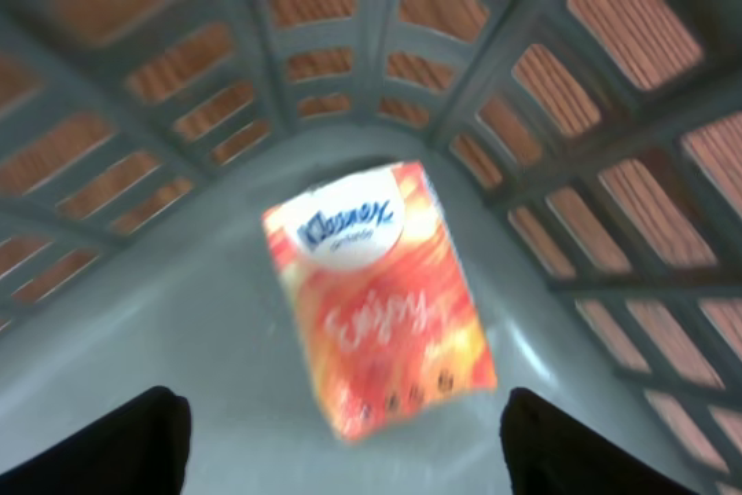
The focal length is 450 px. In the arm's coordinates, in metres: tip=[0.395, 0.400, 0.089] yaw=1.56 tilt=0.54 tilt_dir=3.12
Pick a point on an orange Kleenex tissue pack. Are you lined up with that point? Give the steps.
Orange Kleenex tissue pack: pixel (390, 332)
Going straight down, the gripper lands at: (337, 372)
Error right in the picture ≈ 0.016 m
Error up in the picture ≈ 0.012 m
Picture right, in the arm's axes = (cos(yaw), sin(yaw)) = (cos(1.56), sin(1.56)) = (0.011, 1.000)
Picture up, in the arm's axes = (-sin(yaw), cos(yaw)) = (-1.000, 0.011)
Move = error right × picture right + error up × picture up = 0.016 × (0.011, 1.000) + 0.012 × (-1.000, 0.011) = (-0.012, 0.016) m
New position = tip + move = (0.395, 0.400) + (-0.012, 0.016) = (0.383, 0.416) m
Distance to move = √((-0.012)² + 0.016²) = 0.02000 m
Lined up (within 0.02 m)? 0.02000 ≥ 0.02, so no
